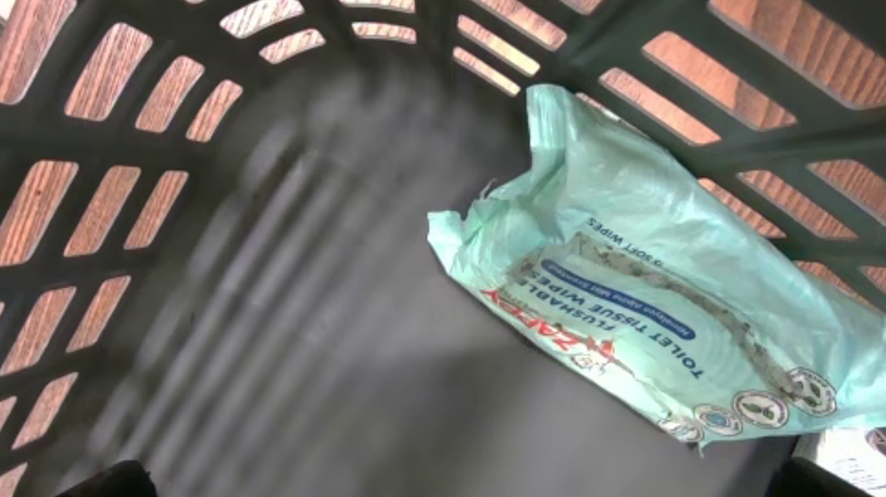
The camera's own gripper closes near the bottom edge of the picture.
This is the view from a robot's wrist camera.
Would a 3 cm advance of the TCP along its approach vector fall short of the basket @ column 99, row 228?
yes
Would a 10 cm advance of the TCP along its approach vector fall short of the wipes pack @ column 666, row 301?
no
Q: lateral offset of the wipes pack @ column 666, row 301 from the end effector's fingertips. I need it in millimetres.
Just about 52 mm to the right.
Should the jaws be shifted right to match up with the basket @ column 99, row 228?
no
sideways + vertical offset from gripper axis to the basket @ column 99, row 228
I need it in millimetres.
It's 87 mm to the left and 22 mm up.
